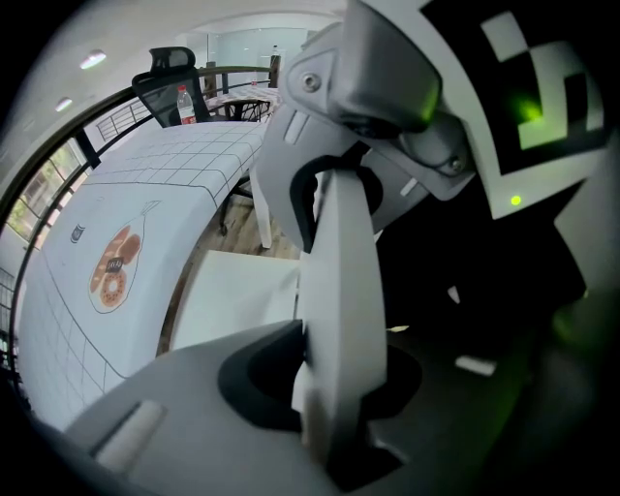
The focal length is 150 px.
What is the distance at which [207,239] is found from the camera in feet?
3.029

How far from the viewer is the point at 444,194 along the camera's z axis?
0.200 ft

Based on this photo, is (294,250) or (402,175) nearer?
(402,175)

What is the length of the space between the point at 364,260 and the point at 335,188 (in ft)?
0.174

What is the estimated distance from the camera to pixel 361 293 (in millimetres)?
65

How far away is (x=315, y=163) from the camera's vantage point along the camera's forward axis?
0.209ft

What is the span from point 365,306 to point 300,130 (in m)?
0.082

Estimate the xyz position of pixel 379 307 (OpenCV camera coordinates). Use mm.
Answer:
(30, 28, 61)

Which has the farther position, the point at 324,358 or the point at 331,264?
the point at 331,264

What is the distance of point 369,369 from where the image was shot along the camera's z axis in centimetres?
4.6

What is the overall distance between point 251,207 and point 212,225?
33.5 cm

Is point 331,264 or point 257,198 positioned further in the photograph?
point 257,198

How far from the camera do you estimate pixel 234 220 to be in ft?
3.407

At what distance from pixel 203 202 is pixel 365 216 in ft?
0.821

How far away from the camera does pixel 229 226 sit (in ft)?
3.301

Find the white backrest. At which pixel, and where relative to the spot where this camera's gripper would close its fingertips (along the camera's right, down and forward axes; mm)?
[343,241], offset (9, -57, -31)

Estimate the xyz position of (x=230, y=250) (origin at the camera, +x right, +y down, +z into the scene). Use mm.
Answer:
(-568, 20, 921)

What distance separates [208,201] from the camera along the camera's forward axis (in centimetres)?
21.5
